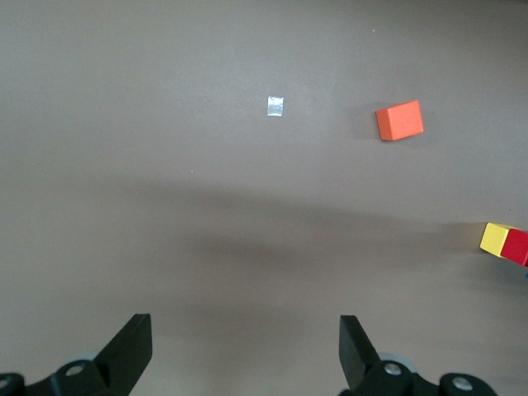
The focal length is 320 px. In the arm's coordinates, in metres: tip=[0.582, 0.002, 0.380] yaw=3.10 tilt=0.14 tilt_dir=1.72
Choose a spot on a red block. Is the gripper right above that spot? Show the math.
Red block: at (400, 121)
Going straight down, the gripper lands at: (254, 187)
Error right in the picture ≈ 0.224 m
Error up in the picture ≈ 0.104 m
Picture right, in the arm's axes = (cos(yaw), sin(yaw)) = (cos(3.10), sin(3.10)) = (-0.999, 0.042)
Picture up, in the arm's axes = (-sin(yaw), cos(yaw)) = (-0.042, -0.999)
Move = error right × picture right + error up × picture up = 0.224 × (-0.999, 0.042) + 0.104 × (-0.042, -0.999) = (-0.228, -0.094) m
Goal = tip + move = (0.582, 0.002) + (-0.228, -0.094) = (0.354, -0.092) m
Length of the move = √((-0.228)² + (-0.094)²) = 0.247 m
Lined up (within 0.02 m)? 0.247 ≥ 0.02, so no
